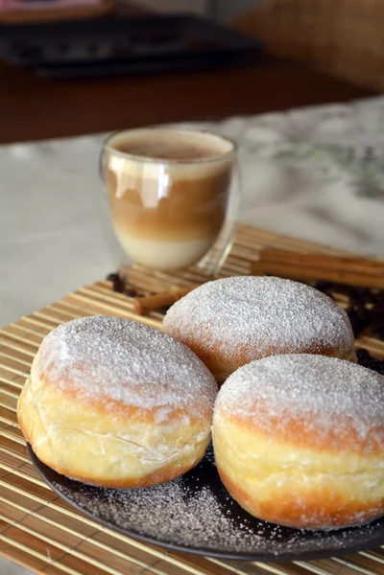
Does the donut at pixel (117,403) have a width larger than 10 centimeters? Reply YES or NO.
Answer: NO
The glass coffee cup at pixel (172,196) less wide than 4.2 centimeters? Reply YES or NO.
Answer: NO
How long is the coffee foam at pixel (168,165) please? Roughly is fine. Answer in a sentence.
Answer: That's around 8 centimeters.
Which would the camera see as farther away: the donut at pixel (117,403) or the cinnamon stick at pixel (159,300)? Answer in a sentence.
Answer: The cinnamon stick, it's more distant.
Actual length of the glass cup rim at pixel (170,160), please. Roughly is fine. Answer in a sentence.
Answer: My estimate is 8 centimeters.
